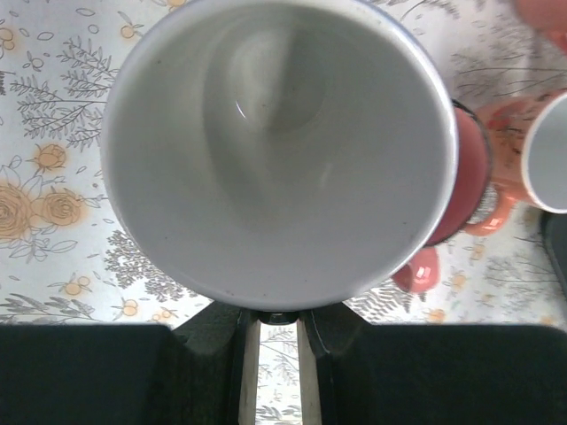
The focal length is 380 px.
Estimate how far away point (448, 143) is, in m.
0.077
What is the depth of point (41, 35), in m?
0.258
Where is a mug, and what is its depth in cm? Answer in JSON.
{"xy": [560, 130], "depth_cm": 28.6}
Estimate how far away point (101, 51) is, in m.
0.268
